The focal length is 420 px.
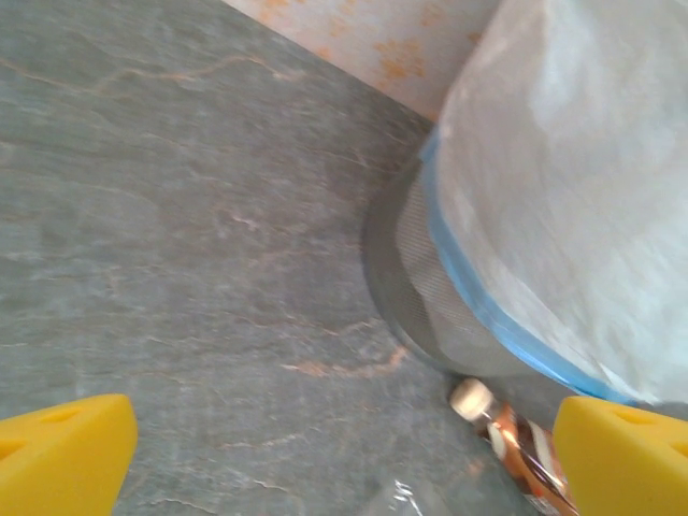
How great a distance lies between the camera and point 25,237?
0.275 meters

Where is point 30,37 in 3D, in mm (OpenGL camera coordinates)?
(-237, 170, -322)

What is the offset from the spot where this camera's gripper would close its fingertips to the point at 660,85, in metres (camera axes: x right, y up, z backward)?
(0.107, 0.093, -0.047)

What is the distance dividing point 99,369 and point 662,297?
305 mm

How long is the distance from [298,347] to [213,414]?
77 millimetres

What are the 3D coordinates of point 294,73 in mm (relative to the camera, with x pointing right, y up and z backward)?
(-45, 185, -420)

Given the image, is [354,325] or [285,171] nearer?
[354,325]

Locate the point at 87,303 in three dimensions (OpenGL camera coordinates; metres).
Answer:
(-0.165, -0.029, -0.276)

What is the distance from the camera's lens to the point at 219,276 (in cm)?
31.9

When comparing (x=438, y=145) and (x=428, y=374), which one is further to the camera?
(x=428, y=374)

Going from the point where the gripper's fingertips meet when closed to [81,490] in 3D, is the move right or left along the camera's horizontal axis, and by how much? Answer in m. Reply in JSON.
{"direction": "left", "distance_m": 0.048}

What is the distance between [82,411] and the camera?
80 millimetres

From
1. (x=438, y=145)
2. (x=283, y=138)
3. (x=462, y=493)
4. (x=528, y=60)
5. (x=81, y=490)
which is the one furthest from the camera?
(x=283, y=138)

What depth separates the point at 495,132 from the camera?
0.203 metres

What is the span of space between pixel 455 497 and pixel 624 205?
274 mm

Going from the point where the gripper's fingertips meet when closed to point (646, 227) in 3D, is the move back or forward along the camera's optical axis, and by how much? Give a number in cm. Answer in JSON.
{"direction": "forward", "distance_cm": 6.6}

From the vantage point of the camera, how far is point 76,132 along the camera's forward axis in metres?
0.311

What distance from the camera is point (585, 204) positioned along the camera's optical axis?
0.174 metres

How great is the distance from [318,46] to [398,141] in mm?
130

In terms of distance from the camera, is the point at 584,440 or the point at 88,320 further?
the point at 88,320

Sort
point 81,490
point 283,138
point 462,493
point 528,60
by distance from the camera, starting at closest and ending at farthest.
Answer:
point 81,490 < point 528,60 < point 462,493 < point 283,138

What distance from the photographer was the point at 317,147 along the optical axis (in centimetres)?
40.0

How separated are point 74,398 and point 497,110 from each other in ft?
0.949

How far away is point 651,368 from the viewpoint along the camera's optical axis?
20.0 cm

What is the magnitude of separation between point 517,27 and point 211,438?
29.5 cm

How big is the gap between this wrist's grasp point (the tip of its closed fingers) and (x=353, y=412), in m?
0.246

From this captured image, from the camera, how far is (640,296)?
178 mm
